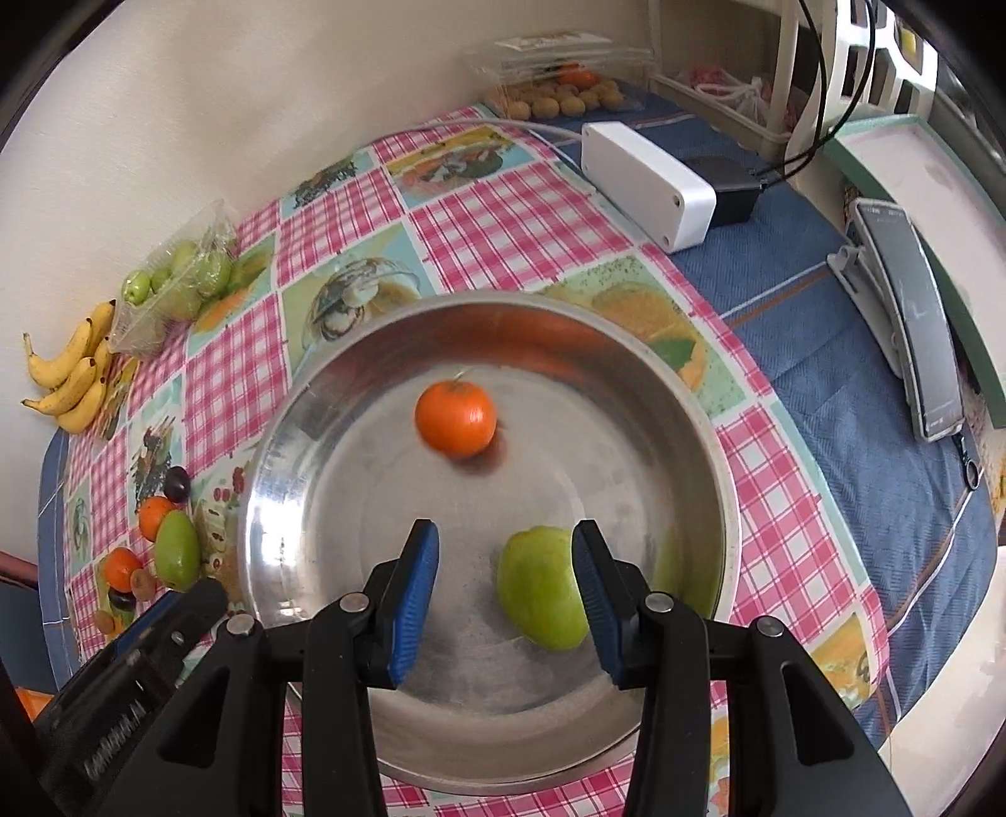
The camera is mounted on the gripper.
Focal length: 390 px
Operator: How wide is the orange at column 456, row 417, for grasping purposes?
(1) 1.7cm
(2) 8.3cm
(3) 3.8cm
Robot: 3
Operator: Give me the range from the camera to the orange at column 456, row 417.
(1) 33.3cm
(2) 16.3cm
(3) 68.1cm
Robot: 2
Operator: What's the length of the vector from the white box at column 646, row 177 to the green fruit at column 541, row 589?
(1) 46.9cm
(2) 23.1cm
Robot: 2
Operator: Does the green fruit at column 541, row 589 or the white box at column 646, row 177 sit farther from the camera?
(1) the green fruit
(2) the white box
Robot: 2
